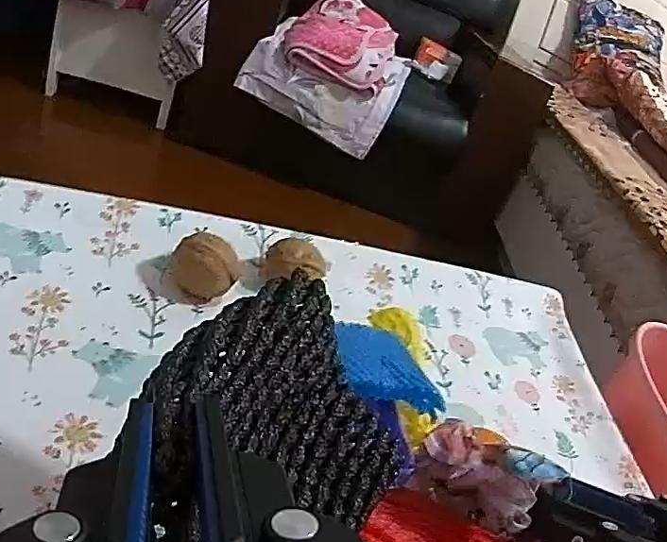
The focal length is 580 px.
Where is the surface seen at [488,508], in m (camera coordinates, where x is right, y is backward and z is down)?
(0.068, -0.219, 0.094)

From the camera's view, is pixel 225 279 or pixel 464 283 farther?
pixel 464 283

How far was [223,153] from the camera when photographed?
1537 mm

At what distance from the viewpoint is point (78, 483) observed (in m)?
0.086

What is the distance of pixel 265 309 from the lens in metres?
0.157

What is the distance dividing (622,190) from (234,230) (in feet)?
3.202

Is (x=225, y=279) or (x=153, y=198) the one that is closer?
(x=225, y=279)

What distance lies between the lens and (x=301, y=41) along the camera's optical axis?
134.0 cm

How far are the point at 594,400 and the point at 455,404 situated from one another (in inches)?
5.36

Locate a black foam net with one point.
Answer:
(267, 396)

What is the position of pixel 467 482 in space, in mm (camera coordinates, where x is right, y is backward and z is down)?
(58, -223, 84)

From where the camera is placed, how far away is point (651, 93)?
4.760ft

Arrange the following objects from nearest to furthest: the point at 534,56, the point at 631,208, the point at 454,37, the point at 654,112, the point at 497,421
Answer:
the point at 497,421 < the point at 631,208 < the point at 654,112 < the point at 454,37 < the point at 534,56

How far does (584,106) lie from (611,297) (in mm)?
889

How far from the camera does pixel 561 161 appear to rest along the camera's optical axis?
1.349 meters

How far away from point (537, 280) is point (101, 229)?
1179 millimetres

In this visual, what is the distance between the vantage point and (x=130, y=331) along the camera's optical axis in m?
0.284

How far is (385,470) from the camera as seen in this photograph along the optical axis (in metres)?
0.147
